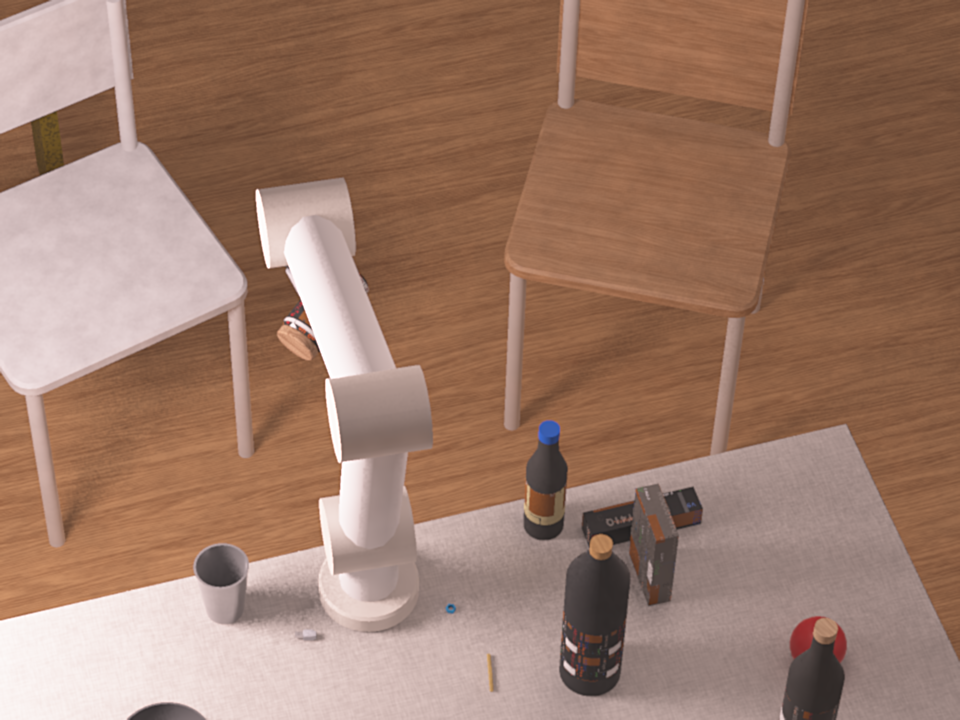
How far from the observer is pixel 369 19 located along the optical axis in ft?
19.665

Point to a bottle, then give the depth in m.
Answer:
[545, 486], 4.193 m

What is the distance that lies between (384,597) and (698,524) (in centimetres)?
48.7

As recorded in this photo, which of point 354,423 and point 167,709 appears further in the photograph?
point 167,709

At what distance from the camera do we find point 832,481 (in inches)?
172.26

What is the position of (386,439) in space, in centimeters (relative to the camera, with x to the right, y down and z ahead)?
(-11.8, 10.0, 370.4)

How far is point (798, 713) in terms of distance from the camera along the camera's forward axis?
3958 millimetres

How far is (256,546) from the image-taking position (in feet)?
16.948

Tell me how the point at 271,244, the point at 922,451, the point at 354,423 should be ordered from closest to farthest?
the point at 354,423, the point at 271,244, the point at 922,451

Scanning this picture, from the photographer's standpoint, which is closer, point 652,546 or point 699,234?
point 652,546

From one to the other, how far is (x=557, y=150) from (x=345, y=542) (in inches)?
51.02

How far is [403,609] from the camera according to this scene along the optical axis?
4.180m

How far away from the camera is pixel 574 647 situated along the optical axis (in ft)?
13.287

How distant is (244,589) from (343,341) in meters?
0.522

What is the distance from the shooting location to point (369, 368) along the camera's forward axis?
3.748 meters

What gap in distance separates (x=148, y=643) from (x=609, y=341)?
5.079 ft

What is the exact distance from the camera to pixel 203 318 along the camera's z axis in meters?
4.915

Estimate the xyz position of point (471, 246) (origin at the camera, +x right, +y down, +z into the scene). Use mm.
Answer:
(-16, -217, 5614)
